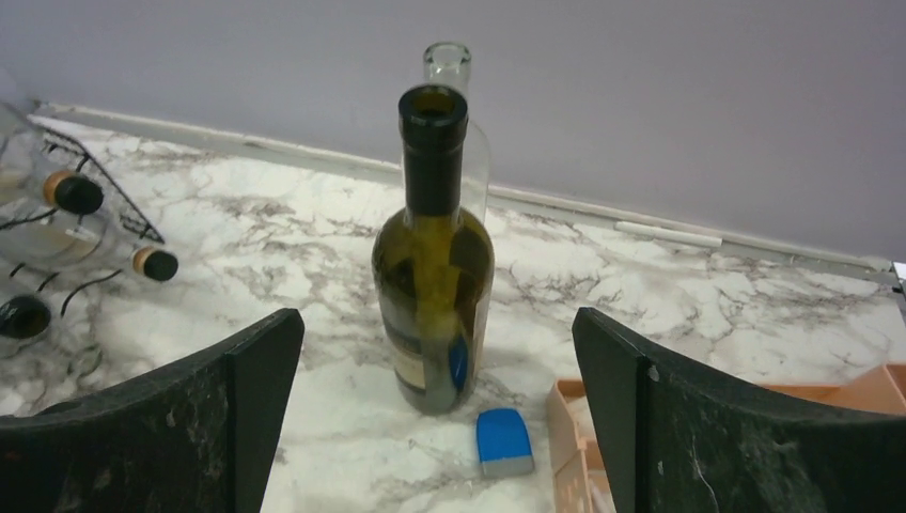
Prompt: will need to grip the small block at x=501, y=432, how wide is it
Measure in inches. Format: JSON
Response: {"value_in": 1.6}

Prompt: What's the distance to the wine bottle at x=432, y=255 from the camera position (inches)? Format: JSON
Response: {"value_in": 10.0}

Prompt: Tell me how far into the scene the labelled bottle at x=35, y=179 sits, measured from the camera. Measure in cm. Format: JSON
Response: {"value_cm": 34.4}

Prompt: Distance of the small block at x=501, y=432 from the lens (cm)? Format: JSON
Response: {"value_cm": 37.9}

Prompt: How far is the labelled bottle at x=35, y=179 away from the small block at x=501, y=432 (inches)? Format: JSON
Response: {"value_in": 16.1}

